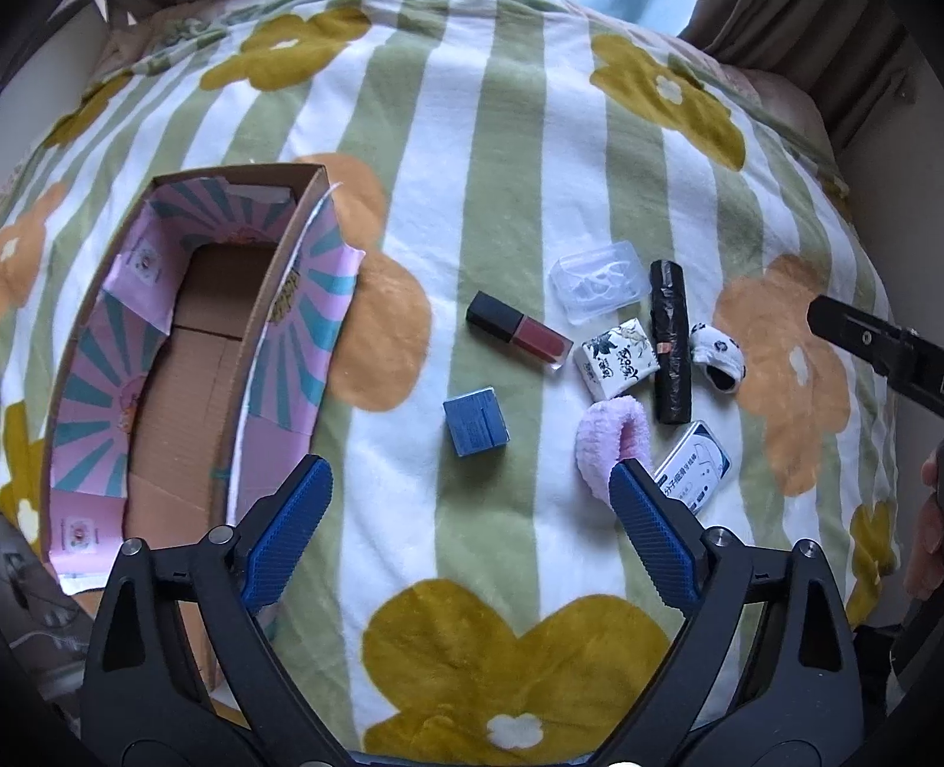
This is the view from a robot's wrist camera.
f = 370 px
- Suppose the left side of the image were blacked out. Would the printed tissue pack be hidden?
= no
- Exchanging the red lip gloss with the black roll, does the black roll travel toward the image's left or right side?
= left
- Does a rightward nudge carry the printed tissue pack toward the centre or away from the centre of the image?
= away from the centre
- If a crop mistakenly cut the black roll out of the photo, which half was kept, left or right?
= left
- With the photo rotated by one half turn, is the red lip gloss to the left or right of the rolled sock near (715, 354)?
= right
